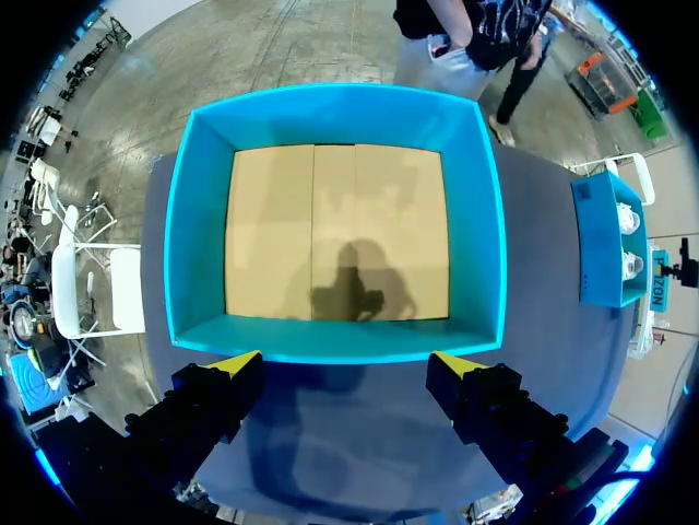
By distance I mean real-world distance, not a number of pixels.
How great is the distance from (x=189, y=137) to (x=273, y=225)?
0.186 m

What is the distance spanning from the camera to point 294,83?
3.677ft

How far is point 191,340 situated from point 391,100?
0.363 metres

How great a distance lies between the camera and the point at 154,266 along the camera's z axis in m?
0.338

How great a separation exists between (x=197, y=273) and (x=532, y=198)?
602 mm

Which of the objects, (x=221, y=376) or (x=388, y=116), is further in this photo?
(x=388, y=116)

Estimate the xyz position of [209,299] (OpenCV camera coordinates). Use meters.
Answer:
(-0.198, 0.045, 0.287)

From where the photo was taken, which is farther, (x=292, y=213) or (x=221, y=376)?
(x=292, y=213)

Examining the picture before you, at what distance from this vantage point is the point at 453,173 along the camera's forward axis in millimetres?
300

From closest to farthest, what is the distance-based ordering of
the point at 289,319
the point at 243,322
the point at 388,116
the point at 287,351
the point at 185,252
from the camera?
the point at 287,351, the point at 185,252, the point at 388,116, the point at 243,322, the point at 289,319

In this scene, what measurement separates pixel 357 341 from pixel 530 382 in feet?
1.445

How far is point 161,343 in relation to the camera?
13.31 inches

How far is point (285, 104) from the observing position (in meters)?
0.230

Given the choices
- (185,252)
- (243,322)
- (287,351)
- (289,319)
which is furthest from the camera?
(289,319)

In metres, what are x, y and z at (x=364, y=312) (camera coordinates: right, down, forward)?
(0.025, 0.065, 0.336)

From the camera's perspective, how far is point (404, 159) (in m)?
0.337

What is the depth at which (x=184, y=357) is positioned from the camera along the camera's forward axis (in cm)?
33.9

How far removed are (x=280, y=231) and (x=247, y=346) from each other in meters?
0.181

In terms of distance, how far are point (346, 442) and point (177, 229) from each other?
1.436 ft

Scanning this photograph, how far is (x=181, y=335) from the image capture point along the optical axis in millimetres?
211

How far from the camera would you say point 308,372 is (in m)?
0.340

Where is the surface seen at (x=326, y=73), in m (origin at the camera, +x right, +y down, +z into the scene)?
(-0.142, -1.280, 1.123)
